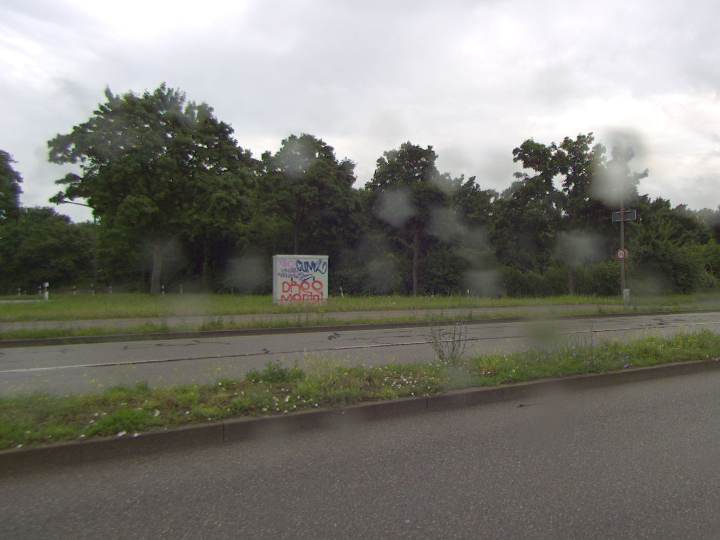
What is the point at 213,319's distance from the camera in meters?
13.8

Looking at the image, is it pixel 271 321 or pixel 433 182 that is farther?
pixel 433 182

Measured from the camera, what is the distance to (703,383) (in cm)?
634

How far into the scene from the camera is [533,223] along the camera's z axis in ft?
128

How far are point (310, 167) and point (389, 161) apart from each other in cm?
716

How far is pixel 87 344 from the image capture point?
11.1 m

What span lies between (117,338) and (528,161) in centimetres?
3314

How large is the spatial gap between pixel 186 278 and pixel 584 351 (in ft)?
185

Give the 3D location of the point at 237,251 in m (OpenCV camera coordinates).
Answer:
(-12.96, -1.88, 57.23)

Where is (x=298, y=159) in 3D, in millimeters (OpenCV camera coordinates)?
(-5288, -9223, 45868)

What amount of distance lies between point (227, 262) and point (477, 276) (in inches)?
1188

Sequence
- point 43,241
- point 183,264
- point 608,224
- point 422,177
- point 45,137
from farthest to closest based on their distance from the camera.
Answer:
point 43,241, point 183,264, point 422,177, point 608,224, point 45,137

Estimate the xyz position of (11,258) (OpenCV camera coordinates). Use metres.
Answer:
(-51.21, -1.68, 82.02)

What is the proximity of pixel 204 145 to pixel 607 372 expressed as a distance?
34.3 metres

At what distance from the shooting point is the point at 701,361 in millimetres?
7419

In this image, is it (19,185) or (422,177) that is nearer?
(422,177)

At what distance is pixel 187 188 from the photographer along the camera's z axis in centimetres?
3568

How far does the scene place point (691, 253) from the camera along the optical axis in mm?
41726

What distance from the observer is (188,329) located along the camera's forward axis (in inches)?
515

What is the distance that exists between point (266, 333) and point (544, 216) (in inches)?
1243

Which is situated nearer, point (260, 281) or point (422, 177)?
point (422, 177)

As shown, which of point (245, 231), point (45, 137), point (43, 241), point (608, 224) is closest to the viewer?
point (45, 137)

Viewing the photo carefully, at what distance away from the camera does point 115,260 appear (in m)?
66.2
